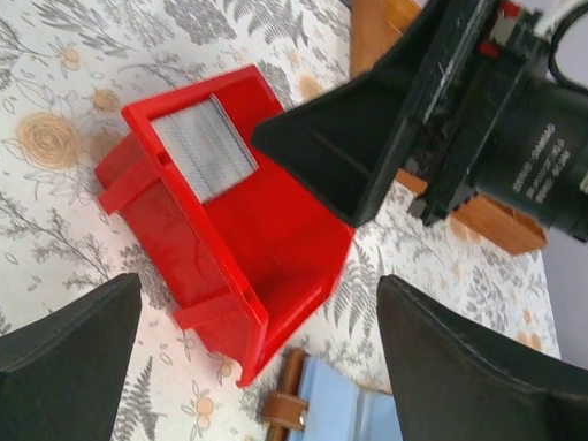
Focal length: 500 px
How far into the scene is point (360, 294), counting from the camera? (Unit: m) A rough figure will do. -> Maybe 0.46 metres.
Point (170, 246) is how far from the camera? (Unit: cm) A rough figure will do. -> 30 centimetres from the camera.
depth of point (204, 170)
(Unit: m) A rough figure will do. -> Approximately 0.29 metres.
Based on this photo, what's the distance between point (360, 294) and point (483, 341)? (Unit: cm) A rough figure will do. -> Estimated: 37 centimetres.
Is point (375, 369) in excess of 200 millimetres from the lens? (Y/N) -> Y
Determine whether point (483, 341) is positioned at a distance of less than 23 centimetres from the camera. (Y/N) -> Y
